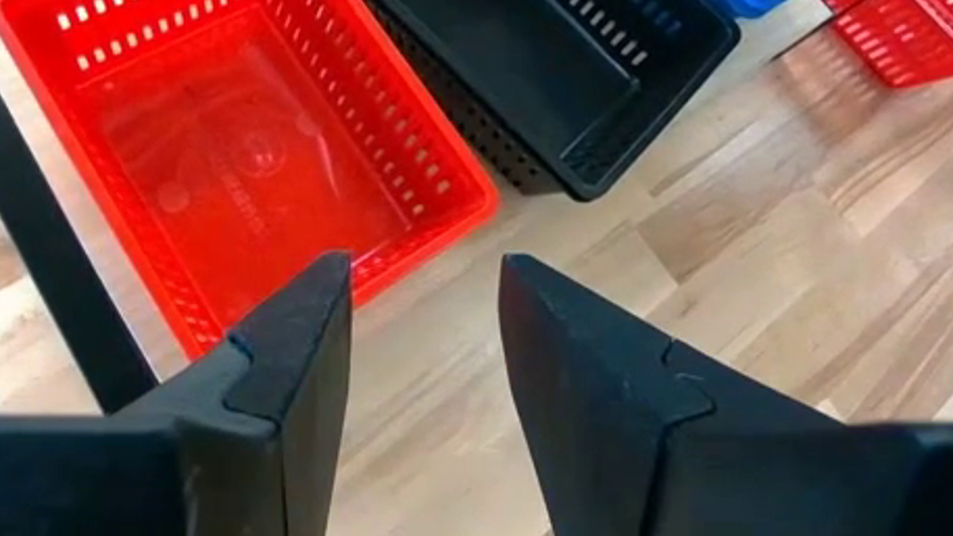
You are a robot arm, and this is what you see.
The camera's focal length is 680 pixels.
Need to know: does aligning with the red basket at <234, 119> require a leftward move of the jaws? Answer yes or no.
yes
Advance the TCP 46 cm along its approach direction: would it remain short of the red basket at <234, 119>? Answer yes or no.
no
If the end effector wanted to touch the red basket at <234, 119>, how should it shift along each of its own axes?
7.2 cm to the left, 2.4 cm down, 18.4 cm forward
